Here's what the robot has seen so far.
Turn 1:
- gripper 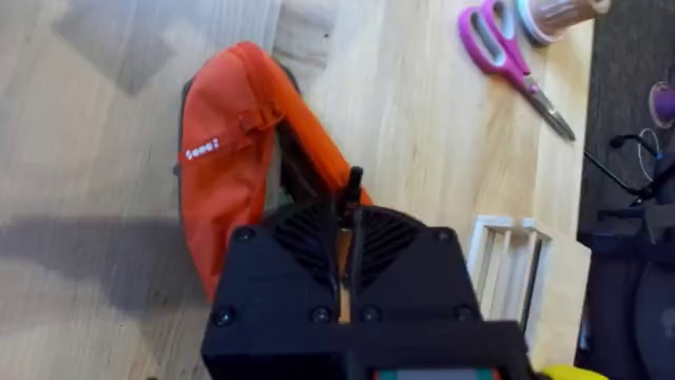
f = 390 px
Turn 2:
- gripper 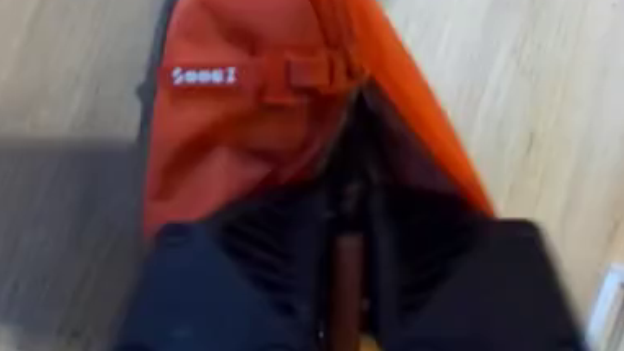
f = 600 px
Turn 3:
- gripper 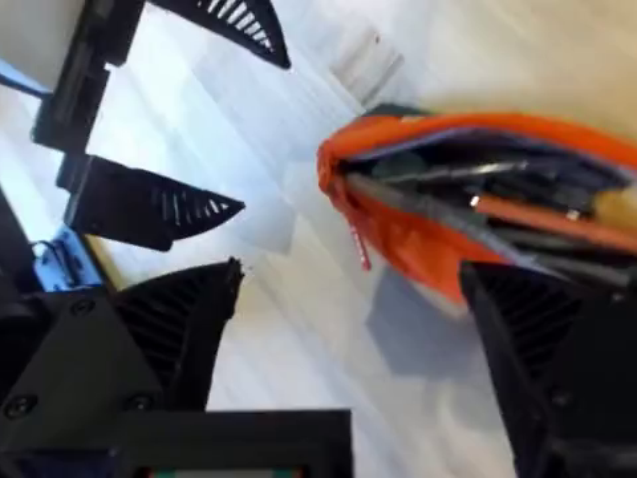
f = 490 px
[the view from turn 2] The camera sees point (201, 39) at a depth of 0.204 meters.
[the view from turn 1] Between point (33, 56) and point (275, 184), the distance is 0.161 meters.
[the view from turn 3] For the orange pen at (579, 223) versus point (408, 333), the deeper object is point (408, 333).
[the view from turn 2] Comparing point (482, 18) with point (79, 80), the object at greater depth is point (482, 18).
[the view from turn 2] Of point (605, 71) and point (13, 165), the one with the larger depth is point (605, 71).
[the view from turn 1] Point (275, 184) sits 0.220 meters from the camera.
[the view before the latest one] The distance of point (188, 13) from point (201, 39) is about 0.012 meters.
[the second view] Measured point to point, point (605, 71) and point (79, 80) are 0.284 meters apart.
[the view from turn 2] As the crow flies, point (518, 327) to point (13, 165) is 0.179 meters.
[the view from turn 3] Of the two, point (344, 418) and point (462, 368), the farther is point (462, 368).
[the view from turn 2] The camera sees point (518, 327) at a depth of 0.111 meters.
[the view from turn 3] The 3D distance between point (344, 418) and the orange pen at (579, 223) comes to 0.209 meters.
